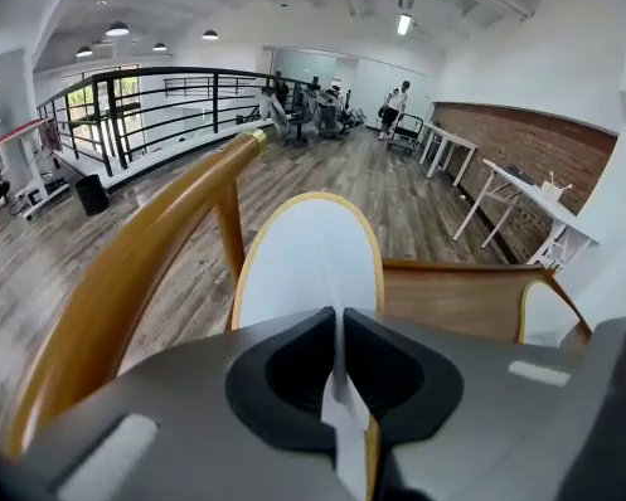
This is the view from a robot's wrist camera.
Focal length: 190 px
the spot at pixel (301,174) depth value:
1.91 m
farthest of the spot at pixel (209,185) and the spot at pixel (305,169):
the spot at pixel (305,169)
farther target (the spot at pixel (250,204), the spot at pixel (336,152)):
the spot at pixel (336,152)
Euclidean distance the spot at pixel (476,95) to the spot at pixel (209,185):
3.86 m
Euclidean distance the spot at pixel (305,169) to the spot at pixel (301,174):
0.17 m
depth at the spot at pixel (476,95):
1.70 m
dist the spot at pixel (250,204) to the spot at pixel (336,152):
1.87 m
